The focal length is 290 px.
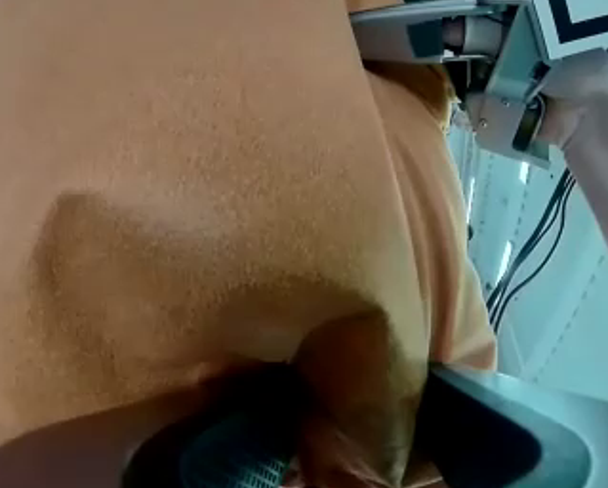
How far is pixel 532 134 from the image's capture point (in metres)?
0.152

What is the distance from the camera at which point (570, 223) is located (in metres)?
2.326

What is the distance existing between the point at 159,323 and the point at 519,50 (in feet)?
0.645

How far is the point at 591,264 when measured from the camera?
6.416ft

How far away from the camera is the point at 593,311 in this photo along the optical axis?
1955 millimetres

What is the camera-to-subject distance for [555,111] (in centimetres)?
13.3

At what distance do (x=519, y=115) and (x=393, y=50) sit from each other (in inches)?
3.67

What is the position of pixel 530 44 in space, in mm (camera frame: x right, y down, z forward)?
(116, -106, 102)

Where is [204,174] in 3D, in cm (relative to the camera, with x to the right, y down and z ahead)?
(-2.5, -1.7, 7.1)

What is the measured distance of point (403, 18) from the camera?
5.02 inches

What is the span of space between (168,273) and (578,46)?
0.652 feet

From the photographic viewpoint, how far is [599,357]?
5.866ft

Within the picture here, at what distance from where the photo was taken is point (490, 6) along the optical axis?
0.104 m

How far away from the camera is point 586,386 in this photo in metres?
1.920

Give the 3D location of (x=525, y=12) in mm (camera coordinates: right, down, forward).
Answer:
(106, -117, 92)
